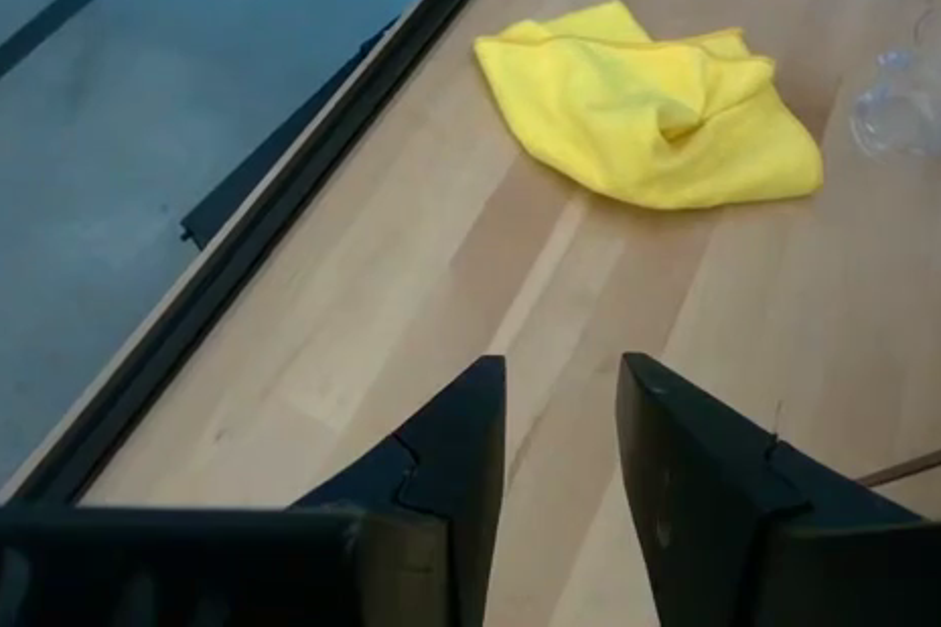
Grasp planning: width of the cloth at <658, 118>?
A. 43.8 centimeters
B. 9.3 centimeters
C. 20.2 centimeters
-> C. 20.2 centimeters
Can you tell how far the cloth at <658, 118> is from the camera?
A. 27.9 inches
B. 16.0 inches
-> B. 16.0 inches
